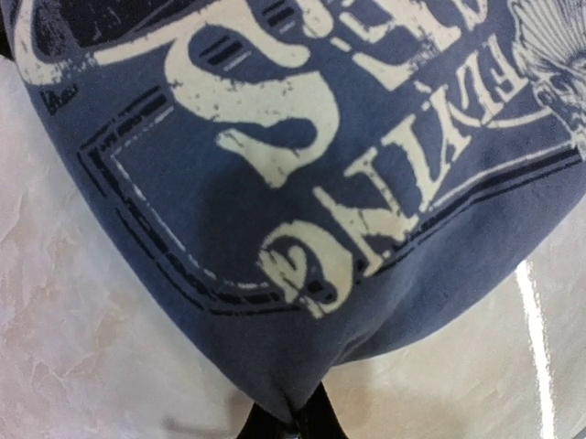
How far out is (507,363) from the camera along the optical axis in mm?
99

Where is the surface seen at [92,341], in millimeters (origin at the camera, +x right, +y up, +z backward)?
(-74, -48, -94)

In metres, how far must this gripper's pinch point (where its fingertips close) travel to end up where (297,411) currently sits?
0.03

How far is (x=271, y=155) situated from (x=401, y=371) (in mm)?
89

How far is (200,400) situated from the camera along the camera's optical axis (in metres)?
0.10

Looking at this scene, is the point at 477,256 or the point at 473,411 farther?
the point at 473,411

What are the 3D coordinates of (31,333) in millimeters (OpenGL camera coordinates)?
(-109, -50, -93)

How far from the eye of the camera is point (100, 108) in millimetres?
60

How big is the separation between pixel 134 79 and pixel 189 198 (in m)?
0.03

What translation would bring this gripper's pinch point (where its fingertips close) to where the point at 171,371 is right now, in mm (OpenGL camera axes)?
(-42, -3, -2)

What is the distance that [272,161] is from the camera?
0.06 metres

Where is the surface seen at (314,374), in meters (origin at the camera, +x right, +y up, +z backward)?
(0.005, -0.036, -0.064)

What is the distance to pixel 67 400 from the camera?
0.309ft

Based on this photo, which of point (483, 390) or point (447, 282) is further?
point (483, 390)

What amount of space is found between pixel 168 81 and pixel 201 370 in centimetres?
9.0

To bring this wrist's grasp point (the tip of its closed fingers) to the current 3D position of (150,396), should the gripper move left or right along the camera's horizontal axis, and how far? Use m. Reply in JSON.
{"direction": "left", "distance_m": 0.053}

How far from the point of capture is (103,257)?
0.09 metres

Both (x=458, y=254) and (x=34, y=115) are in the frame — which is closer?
(x=458, y=254)

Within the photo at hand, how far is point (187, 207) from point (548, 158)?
9.3cm

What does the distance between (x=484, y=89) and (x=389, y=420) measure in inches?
4.61

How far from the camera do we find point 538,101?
6.6 centimetres

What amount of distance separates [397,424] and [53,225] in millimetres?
151

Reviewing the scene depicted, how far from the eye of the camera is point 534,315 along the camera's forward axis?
99 millimetres

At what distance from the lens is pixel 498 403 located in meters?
0.10

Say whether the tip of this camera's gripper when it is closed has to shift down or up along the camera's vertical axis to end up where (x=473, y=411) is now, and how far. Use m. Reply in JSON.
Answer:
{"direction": "down", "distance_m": 0.032}
